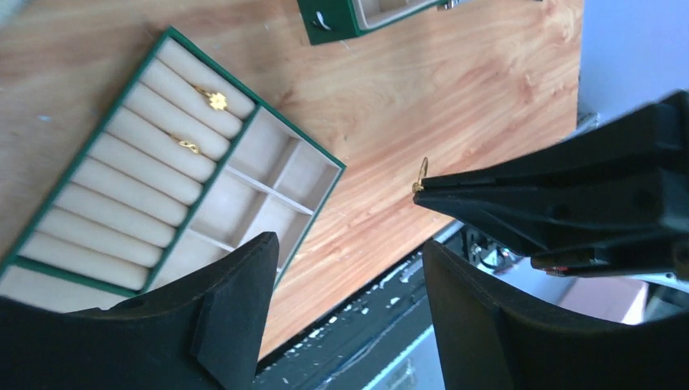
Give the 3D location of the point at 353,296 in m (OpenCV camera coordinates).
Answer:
(0.002, 0.103, 0.366)

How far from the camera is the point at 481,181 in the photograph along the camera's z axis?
192 mm

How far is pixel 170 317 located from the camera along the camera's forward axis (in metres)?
0.061

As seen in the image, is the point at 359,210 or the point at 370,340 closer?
the point at 359,210

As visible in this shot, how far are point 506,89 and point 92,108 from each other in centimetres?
43.2

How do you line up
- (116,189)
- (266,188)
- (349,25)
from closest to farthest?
1. (116,189)
2. (349,25)
3. (266,188)

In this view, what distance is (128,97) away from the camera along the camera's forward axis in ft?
0.630

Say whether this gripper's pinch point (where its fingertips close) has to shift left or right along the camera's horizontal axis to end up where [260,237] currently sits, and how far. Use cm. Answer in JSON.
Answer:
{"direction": "left", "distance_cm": 3.3}

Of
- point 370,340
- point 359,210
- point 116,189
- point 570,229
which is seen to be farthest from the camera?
point 370,340

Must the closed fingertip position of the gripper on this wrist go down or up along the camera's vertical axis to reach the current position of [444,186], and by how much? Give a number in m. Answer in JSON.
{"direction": "up", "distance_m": 0.026}

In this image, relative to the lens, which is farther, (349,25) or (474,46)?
(474,46)

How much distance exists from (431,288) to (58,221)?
0.647 feet

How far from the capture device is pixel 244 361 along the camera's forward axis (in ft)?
0.341

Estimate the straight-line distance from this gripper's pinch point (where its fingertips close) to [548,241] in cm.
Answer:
11.7

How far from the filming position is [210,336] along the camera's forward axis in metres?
0.078

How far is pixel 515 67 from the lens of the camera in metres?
0.444

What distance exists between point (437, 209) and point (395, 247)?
0.571 ft

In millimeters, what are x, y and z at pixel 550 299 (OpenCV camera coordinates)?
(413, 208, 719)

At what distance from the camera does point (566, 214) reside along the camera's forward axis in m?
0.162

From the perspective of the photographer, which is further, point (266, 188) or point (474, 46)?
point (474, 46)

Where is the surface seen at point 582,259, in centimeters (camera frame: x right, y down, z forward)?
(11.9, 3.1, 17.8)

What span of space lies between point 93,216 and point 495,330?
0.704 ft

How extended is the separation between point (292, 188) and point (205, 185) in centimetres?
7.4

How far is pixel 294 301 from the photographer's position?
0.320m

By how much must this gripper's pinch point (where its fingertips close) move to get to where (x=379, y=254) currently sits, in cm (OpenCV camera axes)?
(3.1, 4.1, 22.4)

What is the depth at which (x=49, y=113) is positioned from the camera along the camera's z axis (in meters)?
0.188

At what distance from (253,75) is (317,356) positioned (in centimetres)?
27.1
